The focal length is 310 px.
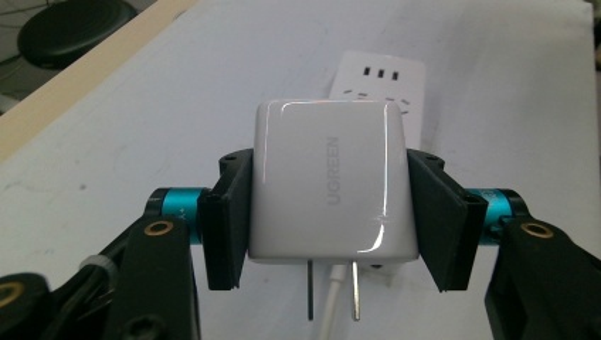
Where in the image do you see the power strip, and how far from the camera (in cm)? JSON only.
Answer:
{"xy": [380, 81], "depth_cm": 30.0}

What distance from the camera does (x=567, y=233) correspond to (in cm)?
24.3

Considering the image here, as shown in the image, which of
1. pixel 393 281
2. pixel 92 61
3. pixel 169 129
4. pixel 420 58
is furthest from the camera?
pixel 92 61

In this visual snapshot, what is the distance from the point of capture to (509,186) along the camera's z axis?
0.267m

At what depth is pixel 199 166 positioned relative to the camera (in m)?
0.285

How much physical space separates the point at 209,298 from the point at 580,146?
35.8 centimetres

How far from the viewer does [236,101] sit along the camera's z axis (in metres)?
0.330

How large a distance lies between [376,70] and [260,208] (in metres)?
0.271

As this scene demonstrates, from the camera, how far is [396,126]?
0.085 m

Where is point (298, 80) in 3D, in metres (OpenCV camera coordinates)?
(-0.003, -0.102, 0.347)

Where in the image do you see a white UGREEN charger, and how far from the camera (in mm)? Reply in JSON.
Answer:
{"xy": [329, 189], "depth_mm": 78}

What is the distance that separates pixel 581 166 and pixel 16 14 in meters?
2.485

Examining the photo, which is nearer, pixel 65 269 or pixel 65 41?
pixel 65 269

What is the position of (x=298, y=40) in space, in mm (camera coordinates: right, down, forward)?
(-3, -164, 388)

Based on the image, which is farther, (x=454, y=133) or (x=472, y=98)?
(x=472, y=98)

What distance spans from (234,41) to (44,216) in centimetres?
27.5

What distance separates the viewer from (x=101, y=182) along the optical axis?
278 millimetres

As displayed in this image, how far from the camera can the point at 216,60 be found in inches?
14.57

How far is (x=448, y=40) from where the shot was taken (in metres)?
0.383
